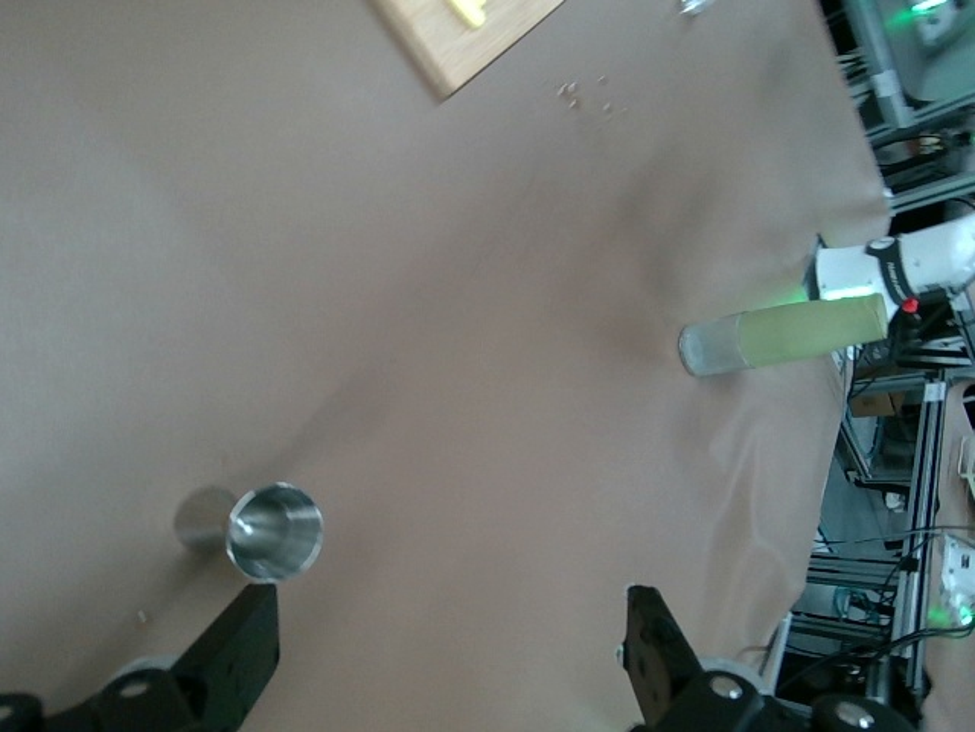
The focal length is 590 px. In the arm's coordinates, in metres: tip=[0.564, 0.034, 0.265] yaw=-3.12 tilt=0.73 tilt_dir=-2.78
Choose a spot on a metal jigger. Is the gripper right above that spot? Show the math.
Metal jigger: pixel (268, 532)
Spot straight below the gripper: (249, 536)
Offset right in the picture ~ 0.009 m
Offset up in the picture ~ 0.001 m
Picture right, in the arm's axes = (cos(yaw), sin(yaw)) = (cos(-3.12), sin(-3.12)) = (-1.000, -0.022)
Picture up, in the arm's axes = (-sin(yaw), cos(yaw)) = (0.022, -1.000)
Move = offset right * picture right + offset up * picture up = 0.009 * (-1.000, -0.022) + 0.001 * (0.022, -1.000) = (-0.009, -0.001) m
Target = tip + move = (0.564, 0.034) + (-0.009, -0.001) = (0.555, 0.033) m
Distance to move = sqrt((-0.009)**2 + (-0.001)**2) = 0.009 m
Lined up (within 0.02 m)? 0.009 < 0.02, so yes
